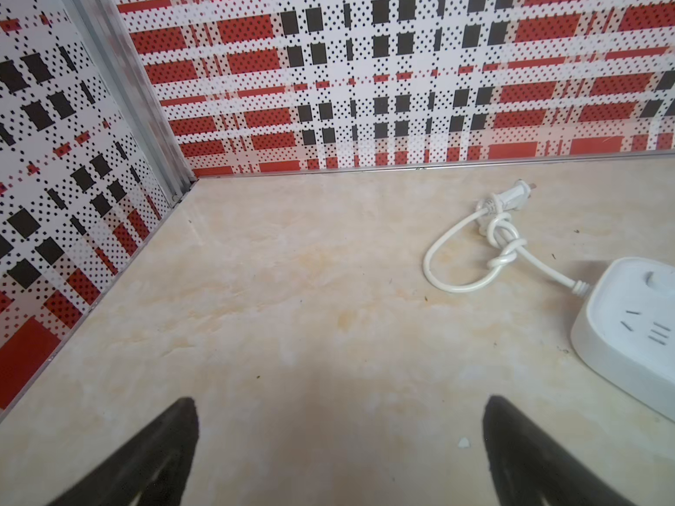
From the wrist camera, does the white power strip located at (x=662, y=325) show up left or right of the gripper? Right
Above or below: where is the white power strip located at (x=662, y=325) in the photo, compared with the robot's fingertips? Above
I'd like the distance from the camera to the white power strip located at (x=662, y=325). 7.2 inches
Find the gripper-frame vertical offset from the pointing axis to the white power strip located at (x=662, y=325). 1.4 inches down
